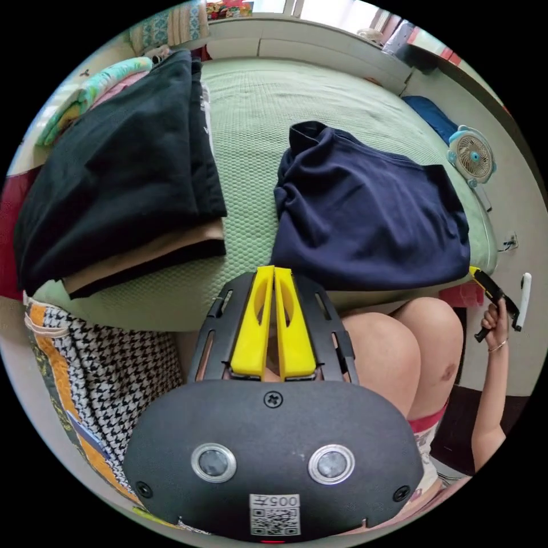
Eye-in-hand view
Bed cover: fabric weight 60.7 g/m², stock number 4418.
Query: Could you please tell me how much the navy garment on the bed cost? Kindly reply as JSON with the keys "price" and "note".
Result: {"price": null, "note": "The price can't be told from the photo."}
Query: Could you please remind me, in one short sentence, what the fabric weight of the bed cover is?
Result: The bed cover's fabric weight is 60.7 g/m².
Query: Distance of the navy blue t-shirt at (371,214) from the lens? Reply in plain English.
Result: In camera coordinates, the navy blue t-shirt at (371,214) has a depth of 25.8cm.
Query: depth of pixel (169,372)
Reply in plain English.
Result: The z-distance from the camera to pixel (169,372) is 54.1cm.
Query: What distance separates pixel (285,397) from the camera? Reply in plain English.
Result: Pixel (285,397) appears at a camera distance of 4.8cm.
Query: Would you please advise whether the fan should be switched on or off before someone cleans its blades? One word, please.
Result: Off
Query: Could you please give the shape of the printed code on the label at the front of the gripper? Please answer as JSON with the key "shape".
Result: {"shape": "square"}
